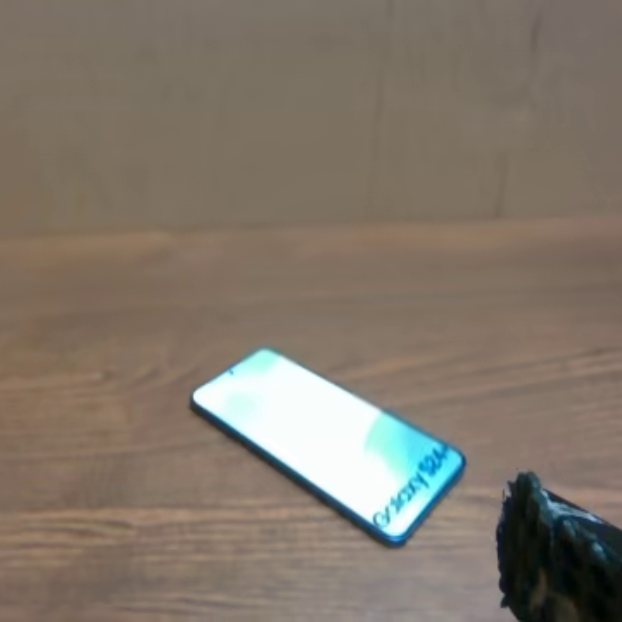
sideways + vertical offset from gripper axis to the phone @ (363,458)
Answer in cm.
right 6.7 cm, down 13.8 cm
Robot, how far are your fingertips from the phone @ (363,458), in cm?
23.1 cm
